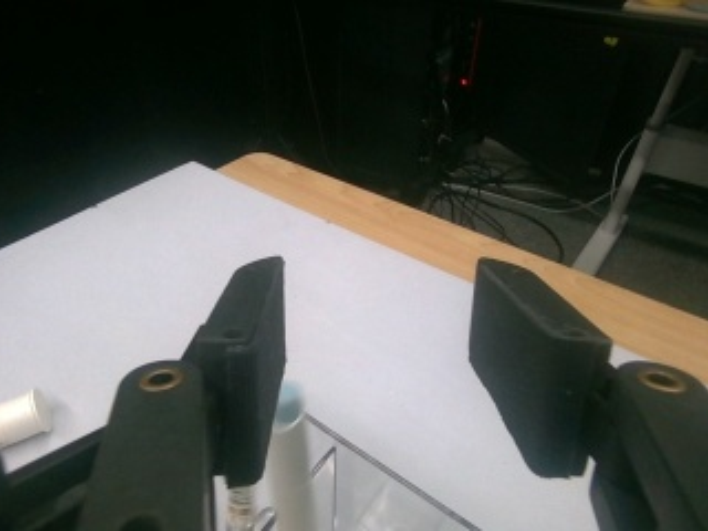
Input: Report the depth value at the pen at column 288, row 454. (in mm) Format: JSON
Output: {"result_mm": 178}
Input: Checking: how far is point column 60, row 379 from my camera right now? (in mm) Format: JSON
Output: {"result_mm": 300}
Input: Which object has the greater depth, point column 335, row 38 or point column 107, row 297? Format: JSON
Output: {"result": "point column 335, row 38"}
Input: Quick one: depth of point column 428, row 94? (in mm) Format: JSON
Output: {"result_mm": 1600}
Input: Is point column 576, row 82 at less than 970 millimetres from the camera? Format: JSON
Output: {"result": false}
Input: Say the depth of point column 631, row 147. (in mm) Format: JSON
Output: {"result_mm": 1530}
